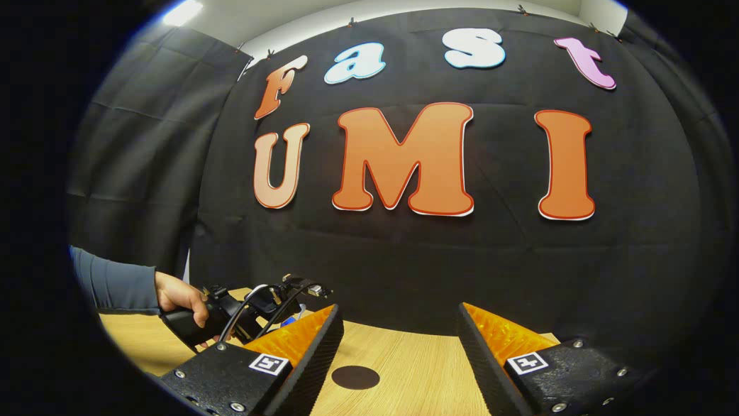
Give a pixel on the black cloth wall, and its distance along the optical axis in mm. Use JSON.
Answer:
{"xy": [437, 260], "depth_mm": 472}

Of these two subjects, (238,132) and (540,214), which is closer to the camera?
(540,214)

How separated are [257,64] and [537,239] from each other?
4.693ft

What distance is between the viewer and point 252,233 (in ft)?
2.486

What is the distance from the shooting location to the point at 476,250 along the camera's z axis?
434 millimetres

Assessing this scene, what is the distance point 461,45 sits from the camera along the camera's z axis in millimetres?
445

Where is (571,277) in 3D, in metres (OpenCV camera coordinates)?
(0.441, 0.177, 0.329)

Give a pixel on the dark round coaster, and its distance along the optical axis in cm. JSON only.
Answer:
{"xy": [355, 377], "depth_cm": 31.3}

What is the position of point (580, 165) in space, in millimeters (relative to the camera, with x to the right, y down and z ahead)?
(441, -107, 317)

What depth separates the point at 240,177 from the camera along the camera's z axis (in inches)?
31.25

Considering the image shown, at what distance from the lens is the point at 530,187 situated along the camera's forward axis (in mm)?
378

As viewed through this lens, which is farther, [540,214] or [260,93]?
[260,93]

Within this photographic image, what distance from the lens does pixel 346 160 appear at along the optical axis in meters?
0.573

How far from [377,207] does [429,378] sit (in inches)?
17.39

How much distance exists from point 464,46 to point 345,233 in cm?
68.5

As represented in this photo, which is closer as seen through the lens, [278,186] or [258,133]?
[278,186]

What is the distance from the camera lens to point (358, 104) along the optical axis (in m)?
0.573

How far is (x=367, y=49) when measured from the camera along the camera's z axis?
1.933ft

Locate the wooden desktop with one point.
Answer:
[424, 388]

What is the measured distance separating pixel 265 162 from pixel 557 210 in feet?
2.839
